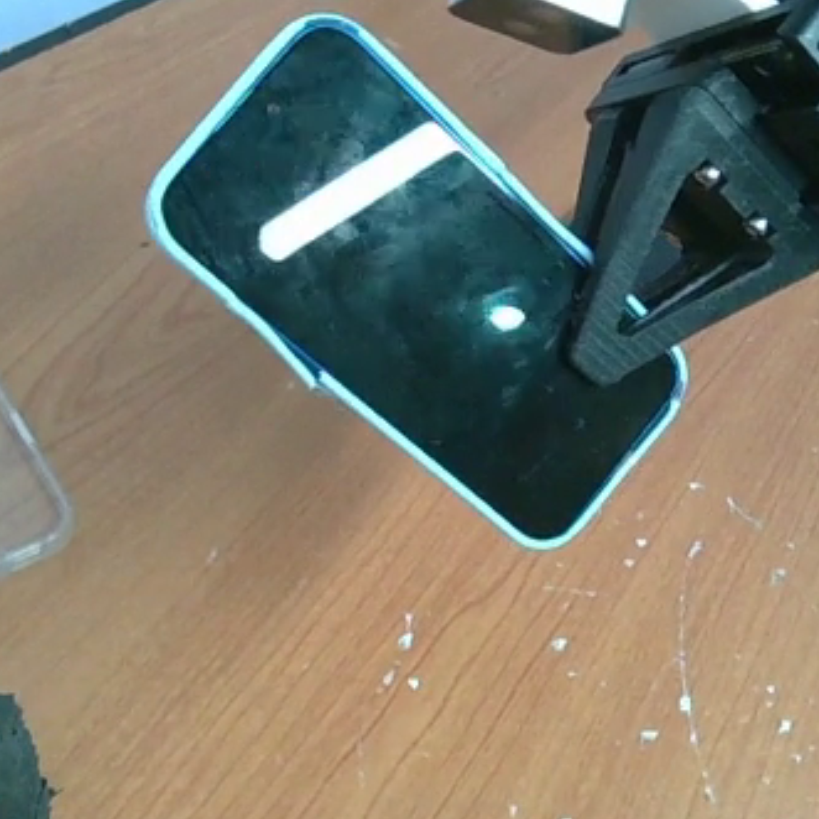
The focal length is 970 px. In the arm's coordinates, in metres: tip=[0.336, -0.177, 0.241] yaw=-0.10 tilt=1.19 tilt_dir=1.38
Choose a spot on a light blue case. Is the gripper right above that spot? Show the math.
Light blue case: pixel (221, 115)
Spot straight below the gripper: below the picture
Gap right in the picture ≈ -0.058 m
Gap up in the picture ≈ 0.168 m
Picture right, in the arm's axes = (cos(yaw), sin(yaw)) = (cos(-0.10), sin(-0.10)) = (0.995, -0.100)
Picture up, in the arm's axes = (-sin(yaw), cos(yaw)) = (0.100, 0.995)
Move = gap right × picture right + gap up × picture up = -0.058 × (0.995, -0.100) + 0.168 × (0.100, 0.995) = (-0.041, 0.173) m
Target = tip + move = (0.336, -0.177) + (-0.041, 0.173) = (0.295, -0.004) m
Length of the move = √((-0.041)² + 0.173²) = 0.178 m
Lined up (within 0.02 m)? 0.178 ≥ 0.02, so no
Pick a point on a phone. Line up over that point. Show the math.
Phone: pixel (340, 211)
Spot straight below the gripper: below the picture
Gap right in the picture ≈ -0.027 m
Gap up in the picture ≈ 0.161 m
Picture right, in the arm's axes = (cos(yaw), sin(yaw)) = (cos(-0.10), sin(-0.10)) = (0.995, -0.100)
Picture up, in the arm's axes = (-sin(yaw), cos(yaw)) = (0.100, 0.995)
Move = gap right × picture right + gap up × picture up = -0.027 × (0.995, -0.100) + 0.161 × (0.100, 0.995) = (-0.011, 0.163) m
Target = tip + move = (0.336, -0.177) + (-0.011, 0.163) = (0.325, -0.014) m
Length of the move = √((-0.011)² + 0.163²) = 0.163 m
Lined up to begin with (within 0.02 m)? 0.163 ≥ 0.02, so no
